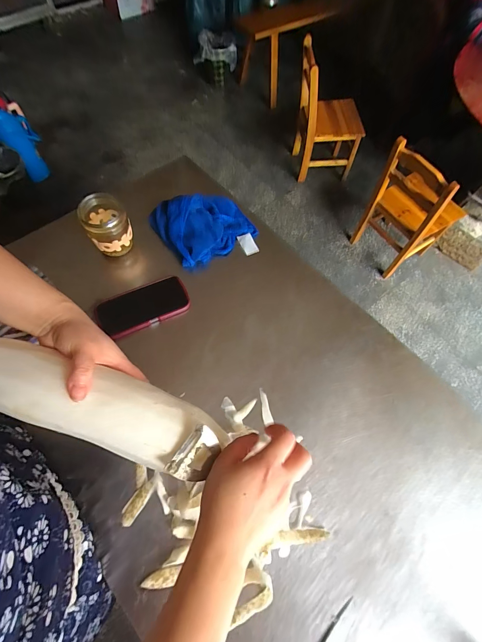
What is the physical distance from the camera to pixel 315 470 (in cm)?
48.1

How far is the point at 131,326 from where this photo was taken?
0.554 meters

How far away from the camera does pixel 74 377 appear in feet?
0.945

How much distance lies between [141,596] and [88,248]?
23.48 inches

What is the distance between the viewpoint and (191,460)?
0.299 meters

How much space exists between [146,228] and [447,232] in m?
1.839

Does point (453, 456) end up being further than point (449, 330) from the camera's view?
No

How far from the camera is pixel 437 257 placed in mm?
1818

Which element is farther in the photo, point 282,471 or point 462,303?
point 462,303

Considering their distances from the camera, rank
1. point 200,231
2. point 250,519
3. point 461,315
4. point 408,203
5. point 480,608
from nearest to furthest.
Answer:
point 250,519 → point 480,608 → point 200,231 → point 408,203 → point 461,315

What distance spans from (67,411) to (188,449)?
0.395 feet

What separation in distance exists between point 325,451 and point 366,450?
7.0cm

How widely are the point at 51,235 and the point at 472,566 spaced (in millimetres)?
927

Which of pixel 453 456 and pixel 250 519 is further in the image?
pixel 453 456

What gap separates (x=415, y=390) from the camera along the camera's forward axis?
0.543 metres

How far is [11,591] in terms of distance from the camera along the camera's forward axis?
207mm

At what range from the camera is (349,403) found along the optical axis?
0.534m

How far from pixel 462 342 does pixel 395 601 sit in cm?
146.9

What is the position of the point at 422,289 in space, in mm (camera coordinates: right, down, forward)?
(1003, -173, 1682)

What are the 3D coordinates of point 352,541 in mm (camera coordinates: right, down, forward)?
(163, 324, 447)

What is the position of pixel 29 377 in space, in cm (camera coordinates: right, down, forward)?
(-20.1, 5.3, 28.9)

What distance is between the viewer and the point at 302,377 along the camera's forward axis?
54.8cm

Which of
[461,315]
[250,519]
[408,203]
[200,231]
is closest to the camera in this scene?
[250,519]
